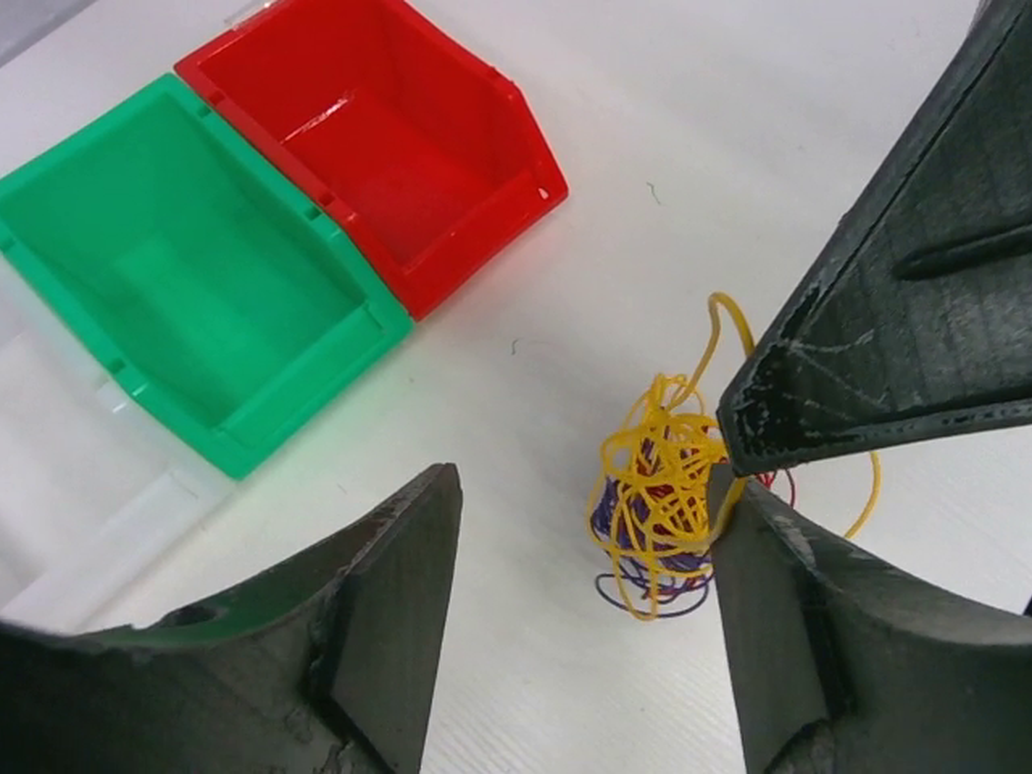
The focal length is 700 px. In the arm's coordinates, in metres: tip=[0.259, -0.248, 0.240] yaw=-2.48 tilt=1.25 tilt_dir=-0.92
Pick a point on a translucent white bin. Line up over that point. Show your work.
Translucent white bin: at (50, 487)
Spot straight below the gripper: (581, 583)
Error right in the picture ~ -0.281 m
Error up in the picture ~ 0.049 m
Picture right, in the arm's axes = (cos(yaw), sin(yaw)) = (cos(-2.48), sin(-2.48)) = (-0.789, -0.614)
Picture up, in the arm's axes = (-sin(yaw), cos(yaw)) = (0.614, -0.789)
Move = error right * picture right + error up * picture up = -0.281 * (-0.789, -0.614) + 0.049 * (0.614, -0.789) = (0.252, 0.134) m
Goal = tip + move = (0.259, -0.248) + (0.252, 0.134) = (0.511, -0.114) m
Distance to move = sqrt(0.252**2 + 0.134**2) = 0.285 m
Lined up already (within 0.02 m)? 0.285 >= 0.02, so no
